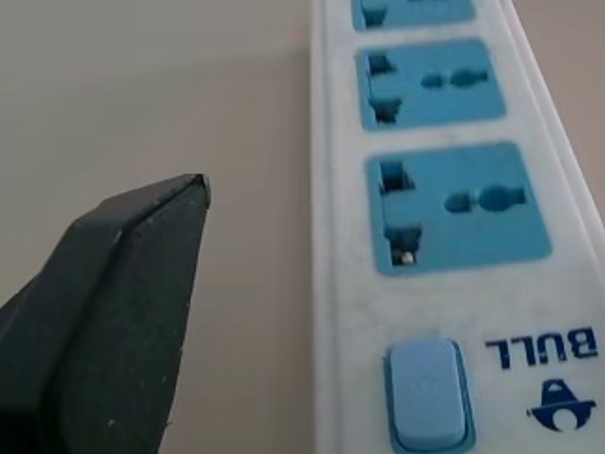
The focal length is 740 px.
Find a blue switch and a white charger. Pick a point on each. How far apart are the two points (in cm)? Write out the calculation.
Blue switch: at (424, 368), depth ≈ 11.2 cm
White charger: at (499, 432), depth ≈ 10.6 cm
Offset across the image ≈ 1.3 cm
Depth offset = 11.2 - 10.6 = 0.6 cm
Straight-line distance = √(offset across the image² + depth offset²) = √(1.3² + 0.6²) = 1.4 cm
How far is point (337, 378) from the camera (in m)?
0.114
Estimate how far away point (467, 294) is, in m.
0.123
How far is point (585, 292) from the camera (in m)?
0.122
